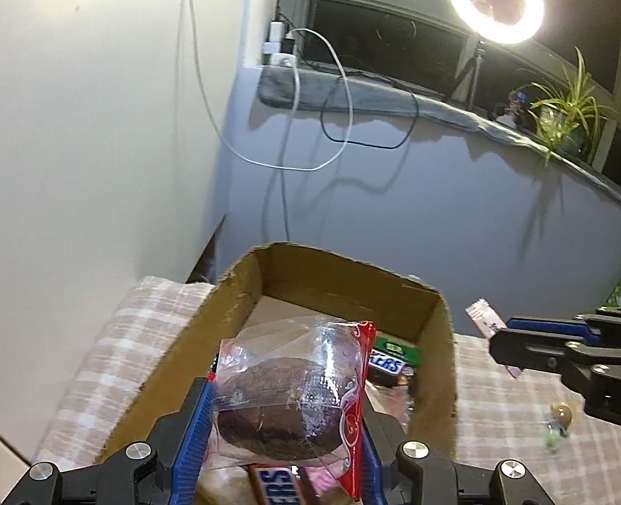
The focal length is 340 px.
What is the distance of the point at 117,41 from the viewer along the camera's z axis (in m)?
0.202

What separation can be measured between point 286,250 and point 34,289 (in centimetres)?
20.6

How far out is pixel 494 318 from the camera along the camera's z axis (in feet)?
0.555

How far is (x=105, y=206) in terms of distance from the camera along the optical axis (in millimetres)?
251

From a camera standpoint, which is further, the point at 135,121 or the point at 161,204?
the point at 161,204

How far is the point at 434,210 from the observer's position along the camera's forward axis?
2.284ft

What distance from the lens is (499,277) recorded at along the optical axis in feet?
2.510

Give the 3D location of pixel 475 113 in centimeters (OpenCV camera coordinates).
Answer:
(39.6, -34.2, 69.8)

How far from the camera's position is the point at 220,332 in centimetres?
24.1

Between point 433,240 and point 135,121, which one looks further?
point 433,240

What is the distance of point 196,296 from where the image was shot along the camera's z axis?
1.012 feet

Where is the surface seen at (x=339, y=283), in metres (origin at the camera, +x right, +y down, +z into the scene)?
(0.026, 0.027, 0.302)

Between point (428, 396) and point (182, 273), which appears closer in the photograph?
point (428, 396)

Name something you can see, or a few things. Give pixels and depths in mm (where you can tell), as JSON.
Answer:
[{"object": "green packet", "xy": [399, 349], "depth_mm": 281}, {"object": "clear wrapper", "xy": [295, 401]}, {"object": "plain brown cardboard box", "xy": [439, 350], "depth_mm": 238}, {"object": "worktop", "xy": [514, 428], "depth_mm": 239}]

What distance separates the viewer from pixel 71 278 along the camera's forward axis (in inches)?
8.35

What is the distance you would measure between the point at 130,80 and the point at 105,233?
0.139 meters

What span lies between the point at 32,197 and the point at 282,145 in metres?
0.533

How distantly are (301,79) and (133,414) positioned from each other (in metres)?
0.594
